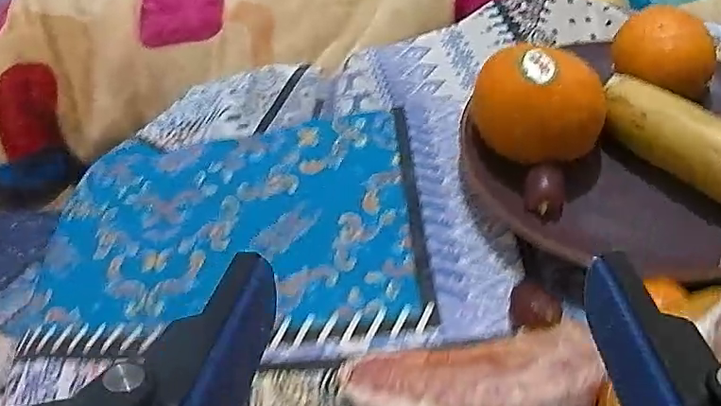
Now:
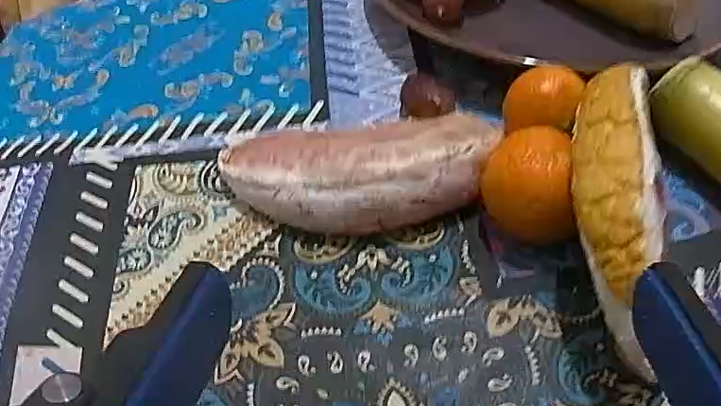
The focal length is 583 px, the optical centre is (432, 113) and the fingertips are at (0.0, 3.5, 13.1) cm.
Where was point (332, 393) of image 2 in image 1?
out of view
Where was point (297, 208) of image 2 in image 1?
out of view
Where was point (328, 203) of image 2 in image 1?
out of view
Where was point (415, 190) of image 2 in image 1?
out of view
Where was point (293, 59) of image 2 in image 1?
[395, 251]
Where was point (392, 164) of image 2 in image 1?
[515, 400]
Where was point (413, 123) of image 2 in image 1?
[526, 338]
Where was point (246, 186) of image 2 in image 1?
out of view
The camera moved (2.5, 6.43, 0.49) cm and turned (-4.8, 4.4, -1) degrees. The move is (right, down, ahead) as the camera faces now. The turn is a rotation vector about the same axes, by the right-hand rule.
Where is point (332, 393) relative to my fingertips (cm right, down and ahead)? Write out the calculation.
Same point in image 1: out of view, so can't triangulate
Depth ≈ 14.1 cm
Right of the camera ≈ -2.7 cm
Down from the camera ≈ 7.5 cm
From the fingertips = (right, down, depth) - fingertips = (-2.7, 7.5, 14.1) - (0.0, 3.5, 13.1) = (-2.7, 4.0, 1.0) cm
Between the fingers? no
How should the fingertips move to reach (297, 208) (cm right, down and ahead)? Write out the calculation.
Same point in image 1: out of view, so can't triangulate
Depth ≈ 17.7 cm
Right of the camera ≈ -4.2 cm
Down from the camera ≈ 3.0 cm
From the fingertips = (right, down, depth) - fingertips = (-4.2, 3.0, 17.7) - (0.0, 3.5, 13.1) = (-4.2, -0.5, 4.6) cm
Between the fingers? no
